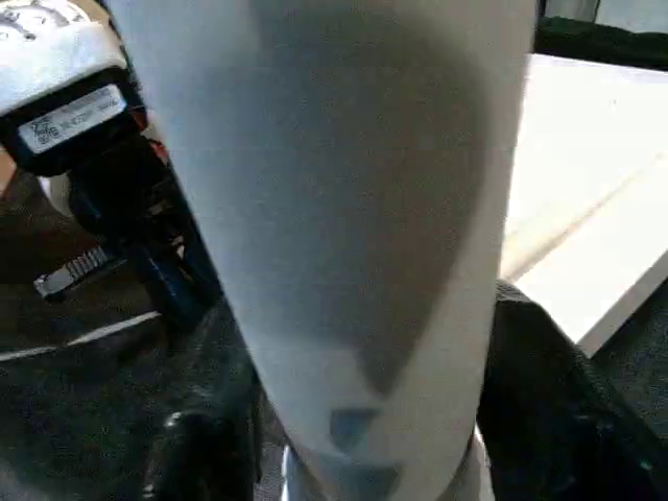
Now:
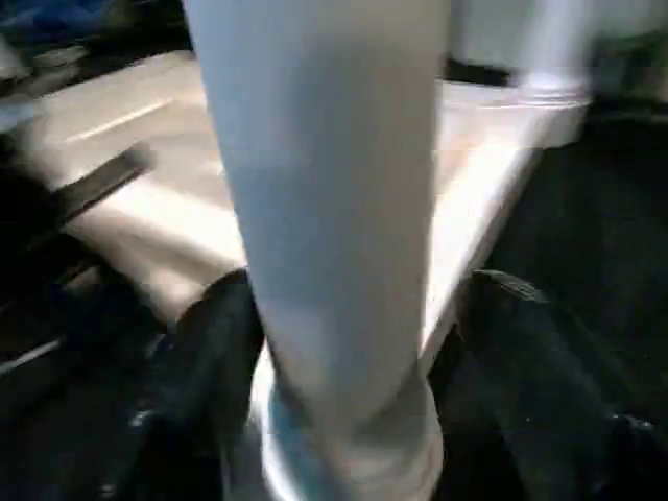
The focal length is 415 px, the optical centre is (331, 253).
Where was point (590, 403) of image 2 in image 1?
on the gripper
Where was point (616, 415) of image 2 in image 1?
on the gripper
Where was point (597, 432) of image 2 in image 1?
on the gripper
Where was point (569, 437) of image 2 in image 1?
on the gripper
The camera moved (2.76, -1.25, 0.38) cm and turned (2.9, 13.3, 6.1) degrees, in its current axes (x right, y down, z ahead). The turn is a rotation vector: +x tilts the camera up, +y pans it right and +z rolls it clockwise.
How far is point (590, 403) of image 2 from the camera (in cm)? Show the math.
Match in image 1: it moves with the camera, so can't triangulate
Depth ≈ 6.3 cm
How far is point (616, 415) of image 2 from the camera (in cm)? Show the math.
Match in image 1: it moves with the camera, so can't triangulate
Depth ≈ 6.0 cm
